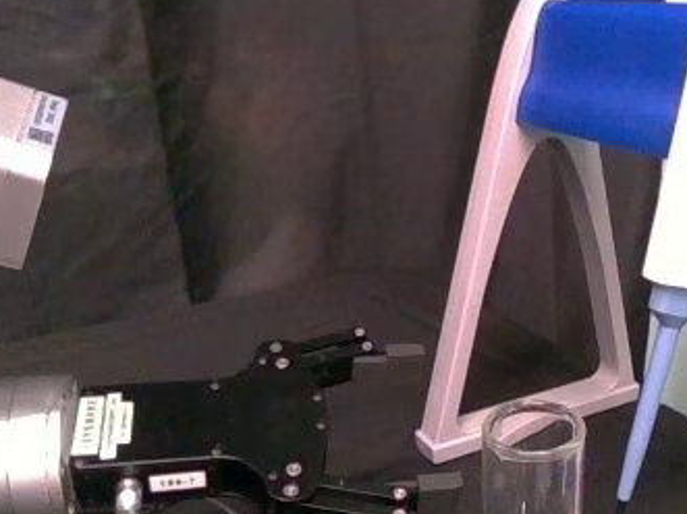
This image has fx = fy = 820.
Give me the depth of the spot at pixel (476, 255). A rough figure will do.
~19 in
The spot at pixel (324, 175) is it farther from camera than the spot at pixel (470, 320)? Return a boolean.
True
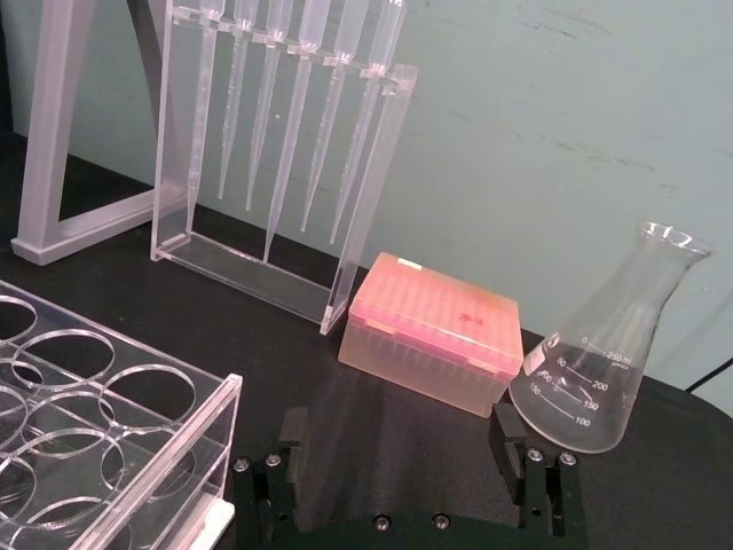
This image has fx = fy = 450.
Give me the depth of the spot at pixel (643, 529). A rough figure will do.
~11 in
The spot at pixel (88, 23) is it farther from camera than the spot at pixel (622, 232)? Return a boolean.
False
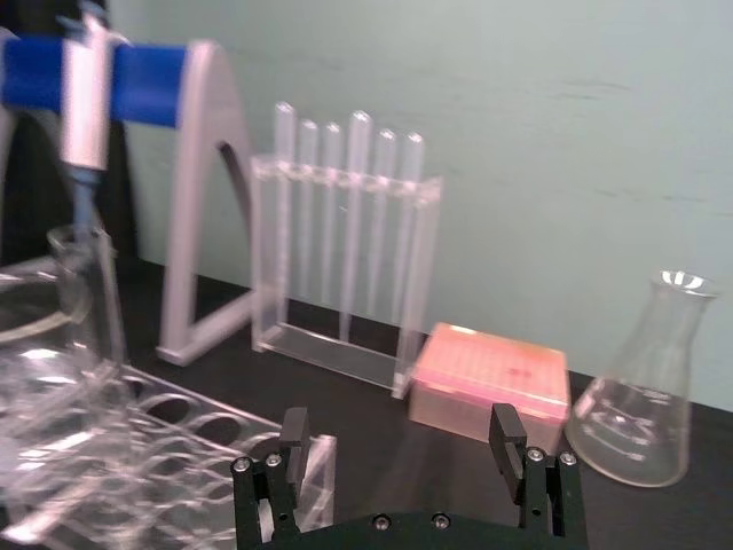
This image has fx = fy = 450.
Give me the depth of the spot at pixel (592, 33). A rough figure will do.
~23 in
The spot at pixel (543, 94) is it farther from camera than the spot at pixel (198, 422)? Return a boolean.
True
